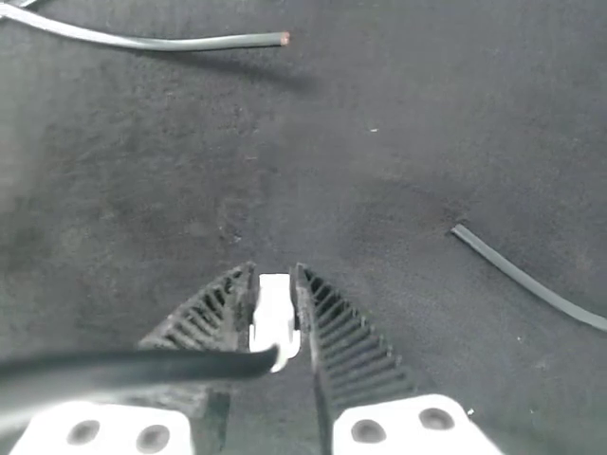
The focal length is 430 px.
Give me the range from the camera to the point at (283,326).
around 0.116m

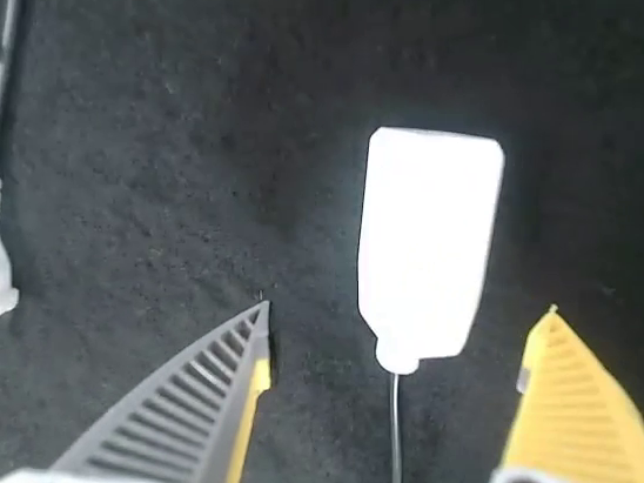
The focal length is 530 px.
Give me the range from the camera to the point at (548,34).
around 0.127m

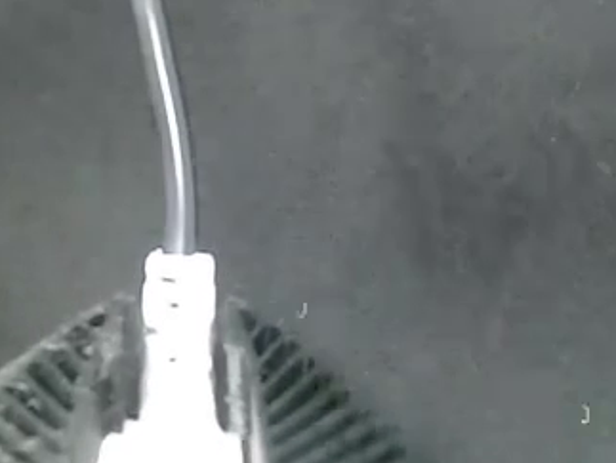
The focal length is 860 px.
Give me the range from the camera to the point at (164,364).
around 0.120m

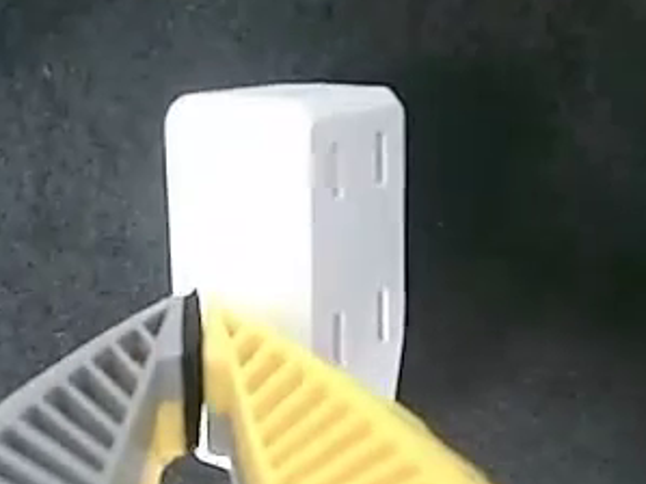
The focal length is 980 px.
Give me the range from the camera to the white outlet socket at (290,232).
around 0.121m

